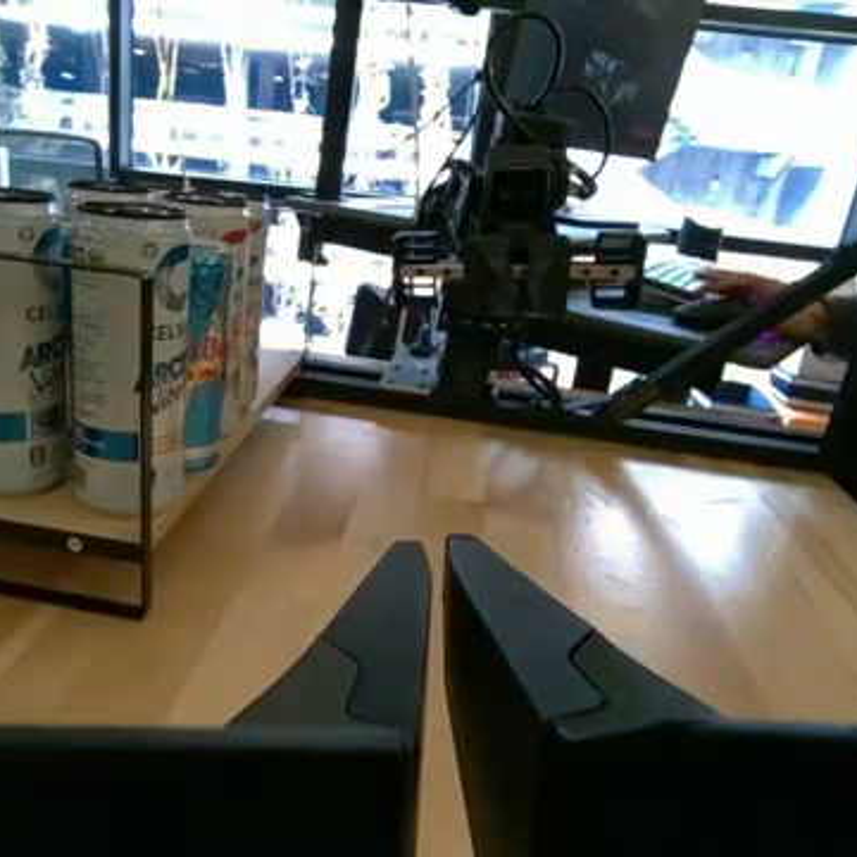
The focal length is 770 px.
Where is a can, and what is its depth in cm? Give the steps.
Position in the image: (129, 234)
Endpoints: (130, 203), (130, 513)
Size in the image = 513 - 203 = 310 px
Physical size ≈ 15.2 cm
Depth = focal length * physical size / size in the image = 770 * 15.2 / 310 = 37.8 cm
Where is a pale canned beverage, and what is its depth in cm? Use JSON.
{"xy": [208, 251], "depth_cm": 40.4}
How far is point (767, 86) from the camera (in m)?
3.025
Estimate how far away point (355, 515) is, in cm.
53.3
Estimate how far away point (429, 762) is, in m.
0.324
